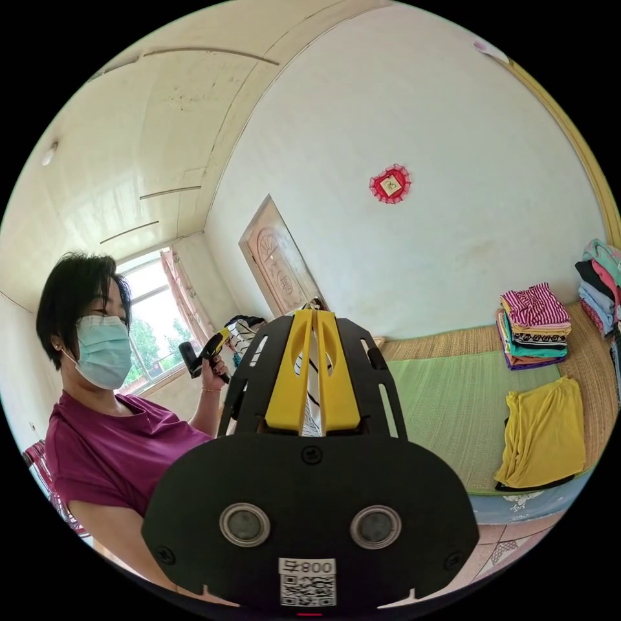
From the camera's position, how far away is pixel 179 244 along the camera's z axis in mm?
2983

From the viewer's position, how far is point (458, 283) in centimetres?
102.6

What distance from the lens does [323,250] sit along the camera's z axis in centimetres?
171.2

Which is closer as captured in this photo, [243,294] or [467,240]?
[467,240]

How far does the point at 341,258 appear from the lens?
1612 mm

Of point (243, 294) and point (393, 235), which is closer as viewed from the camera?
point (393, 235)

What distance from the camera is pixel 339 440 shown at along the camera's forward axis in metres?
0.049

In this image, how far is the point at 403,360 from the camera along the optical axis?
1.250 m

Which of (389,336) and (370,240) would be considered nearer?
(370,240)

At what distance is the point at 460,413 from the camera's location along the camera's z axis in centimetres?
59.6

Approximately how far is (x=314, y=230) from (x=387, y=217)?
74.1cm

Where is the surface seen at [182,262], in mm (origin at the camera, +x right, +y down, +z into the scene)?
(-2679, -1089, 3018)

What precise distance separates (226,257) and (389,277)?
9.803 feet

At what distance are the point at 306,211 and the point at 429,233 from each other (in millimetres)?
1154

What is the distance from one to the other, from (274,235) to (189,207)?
75.52 inches

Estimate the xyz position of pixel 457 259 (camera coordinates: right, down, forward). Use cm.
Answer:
(99.2, -39.3, 96.5)

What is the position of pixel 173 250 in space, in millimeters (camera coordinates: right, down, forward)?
(-2851, -1352, 2884)

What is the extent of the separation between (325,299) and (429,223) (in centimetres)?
129.5

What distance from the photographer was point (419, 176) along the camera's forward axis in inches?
34.32

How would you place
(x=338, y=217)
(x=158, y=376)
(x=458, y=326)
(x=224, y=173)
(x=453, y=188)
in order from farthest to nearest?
(x=158, y=376) > (x=224, y=173) > (x=338, y=217) > (x=458, y=326) > (x=453, y=188)

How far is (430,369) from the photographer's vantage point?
1001mm

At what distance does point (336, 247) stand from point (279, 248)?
89.0 cm

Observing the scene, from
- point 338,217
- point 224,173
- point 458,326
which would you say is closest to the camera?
point 458,326
